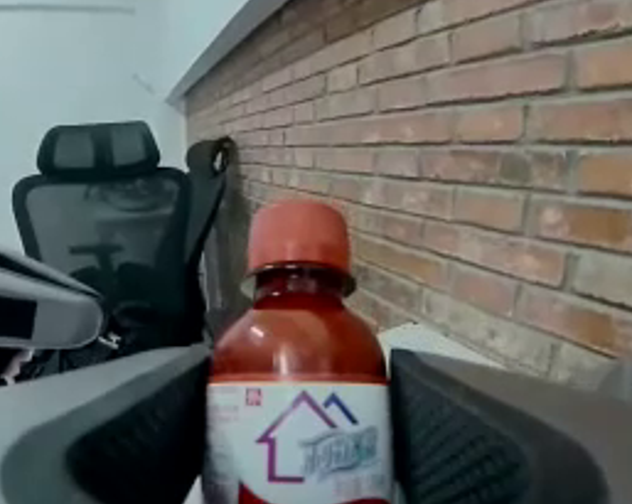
Distance between the surface at (438, 426) and the surface at (520, 296) please
Answer:
roughly 18.3 in
Based on this photo, what's the distance between the surface at (183, 3) and the surface at (593, 97)?
Answer:
The distance is about 73.3 in.
Is the surface at (195, 33) further back in the scene than the surface at (45, 23)?
Answer:
No
I'd like the distance from the camera to the surface at (520, 296).
Answer:
It's 18.6 in away.
The surface at (438, 426) vs the surface at (593, 97): is the first one farther from the camera?
Answer:
No
